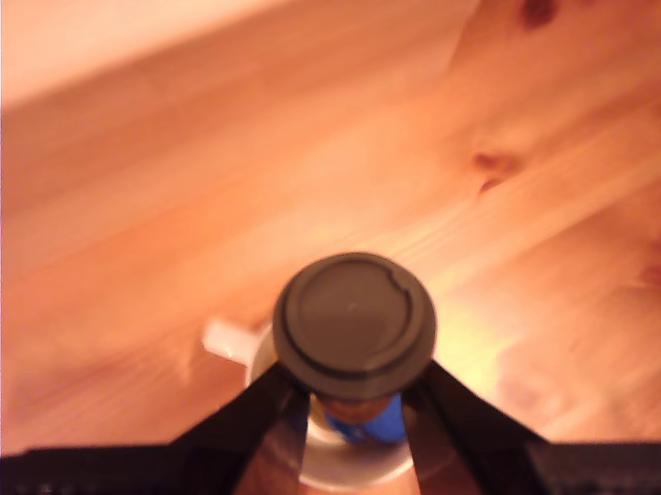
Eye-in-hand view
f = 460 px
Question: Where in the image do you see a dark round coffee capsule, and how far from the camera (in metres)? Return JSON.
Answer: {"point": [355, 322], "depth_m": 0.087}

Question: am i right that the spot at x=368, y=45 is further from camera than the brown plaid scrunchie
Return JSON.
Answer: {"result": null}

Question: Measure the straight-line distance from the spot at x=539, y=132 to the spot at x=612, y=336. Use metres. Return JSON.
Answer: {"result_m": 0.143}

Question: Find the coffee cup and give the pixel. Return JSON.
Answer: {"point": [349, 476]}

